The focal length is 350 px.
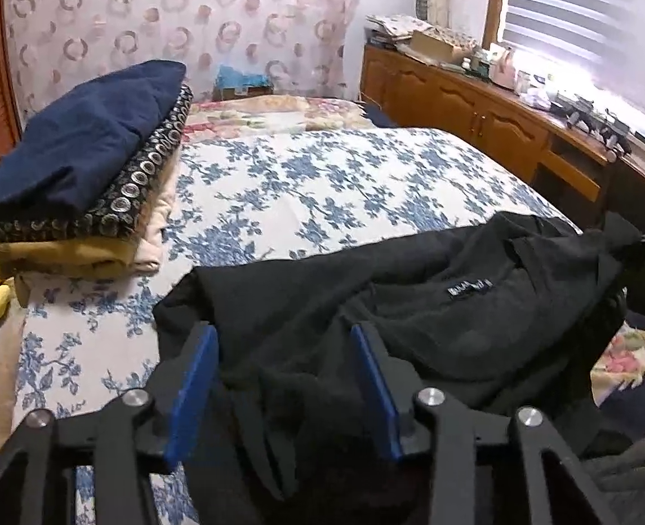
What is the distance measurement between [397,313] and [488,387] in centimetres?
8.6

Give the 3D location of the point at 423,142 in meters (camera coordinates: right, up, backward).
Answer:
(0.183, 0.209, -0.569)

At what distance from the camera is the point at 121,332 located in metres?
0.220

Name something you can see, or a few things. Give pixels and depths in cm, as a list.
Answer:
- wooden cabinet (485,103): 142.6 cm

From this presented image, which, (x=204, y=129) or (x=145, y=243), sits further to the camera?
(x=204, y=129)

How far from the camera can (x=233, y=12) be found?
163.4 centimetres

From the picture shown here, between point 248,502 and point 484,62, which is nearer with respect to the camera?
point 248,502

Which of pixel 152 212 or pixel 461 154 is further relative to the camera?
pixel 461 154

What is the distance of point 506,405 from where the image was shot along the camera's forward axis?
0.649 ft

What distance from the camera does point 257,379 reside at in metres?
0.195

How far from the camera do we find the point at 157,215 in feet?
0.988

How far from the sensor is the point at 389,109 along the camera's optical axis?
212.6 centimetres

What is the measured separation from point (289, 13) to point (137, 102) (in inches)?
79.28

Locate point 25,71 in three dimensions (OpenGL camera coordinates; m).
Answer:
(-1.729, 1.112, -1.225)

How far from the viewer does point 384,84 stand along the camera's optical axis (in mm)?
2098

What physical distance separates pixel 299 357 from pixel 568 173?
4.759 ft

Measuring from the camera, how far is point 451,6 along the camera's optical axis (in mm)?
1740

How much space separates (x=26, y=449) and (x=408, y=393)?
0.296 feet
